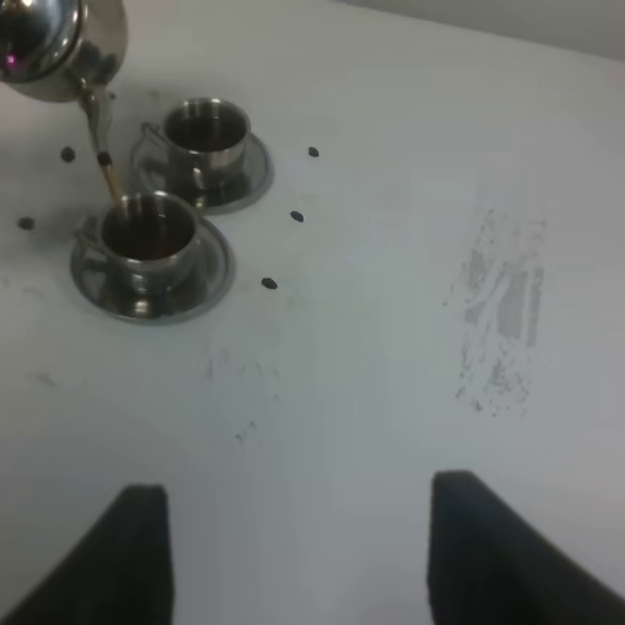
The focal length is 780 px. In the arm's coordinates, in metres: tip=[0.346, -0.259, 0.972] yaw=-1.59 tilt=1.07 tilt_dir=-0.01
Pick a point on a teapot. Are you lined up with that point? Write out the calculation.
Teapot: at (56, 39)
Spot straight below the gripper: below the picture
Offset right in the picture ≈ -0.099 m
Offset up in the picture ≈ 0.277 m
Picture right, in the arm's axes = (cos(yaw), sin(yaw)) = (cos(-1.59), sin(-1.59)) = (-0.019, -1.000)
Picture up, in the arm's axes = (-sin(yaw), cos(yaw)) = (1.000, -0.019)
Move = offset right × picture right + offset up × picture up = -0.099 × (-0.019, -1.000) + 0.277 × (1.000, -0.019) = (0.279, 0.094) m
New position = tip + move = (0.346, -0.259) + (0.279, 0.094) = (0.625, -0.165) m
Length of the move = √(0.279² + 0.094²) = 0.294 m
Lined up (within 0.02 m)? 0.294 ≥ 0.02, so no
